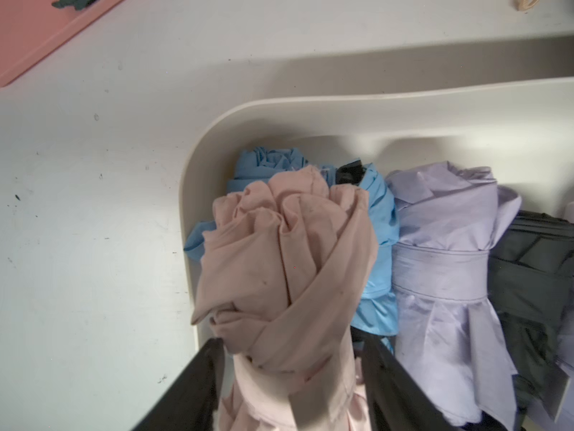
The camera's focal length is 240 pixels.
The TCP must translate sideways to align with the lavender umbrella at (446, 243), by 8.6 centimeters to the right.
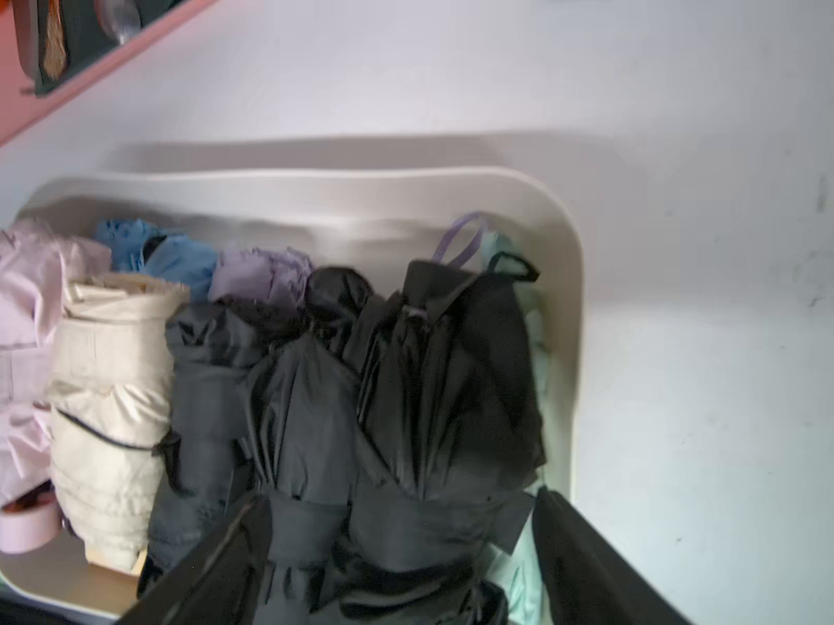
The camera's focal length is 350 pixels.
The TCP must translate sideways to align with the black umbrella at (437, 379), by 1.5 centimeters to the right.
